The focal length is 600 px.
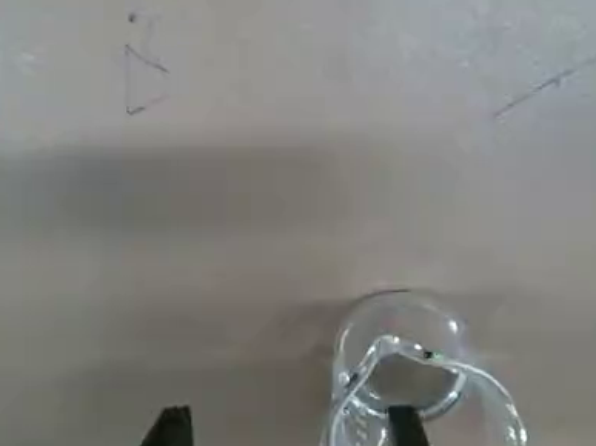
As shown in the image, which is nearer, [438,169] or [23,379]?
[438,169]

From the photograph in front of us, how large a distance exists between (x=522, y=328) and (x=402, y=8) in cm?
11.1

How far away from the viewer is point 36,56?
193mm

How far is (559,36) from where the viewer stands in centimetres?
17.8

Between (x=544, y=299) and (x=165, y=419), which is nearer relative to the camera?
(x=165, y=419)

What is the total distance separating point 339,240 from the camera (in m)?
0.196

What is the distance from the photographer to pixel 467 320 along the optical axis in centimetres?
19.8

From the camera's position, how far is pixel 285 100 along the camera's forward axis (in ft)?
0.620

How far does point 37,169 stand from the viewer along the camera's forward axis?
0.200 m

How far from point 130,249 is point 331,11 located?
0.102 meters

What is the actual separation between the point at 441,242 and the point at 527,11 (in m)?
0.076

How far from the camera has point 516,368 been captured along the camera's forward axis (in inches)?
7.87

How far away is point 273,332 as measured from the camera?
20.5 centimetres

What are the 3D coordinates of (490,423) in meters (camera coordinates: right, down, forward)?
(0.067, 0.070, 0.204)

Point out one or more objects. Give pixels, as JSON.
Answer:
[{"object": "small measuring cup", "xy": [421, 409]}]

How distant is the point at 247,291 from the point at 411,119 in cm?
7.9

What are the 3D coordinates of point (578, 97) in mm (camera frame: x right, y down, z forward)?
(87, -39, 181)

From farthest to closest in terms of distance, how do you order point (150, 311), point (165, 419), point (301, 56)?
point (150, 311), point (301, 56), point (165, 419)
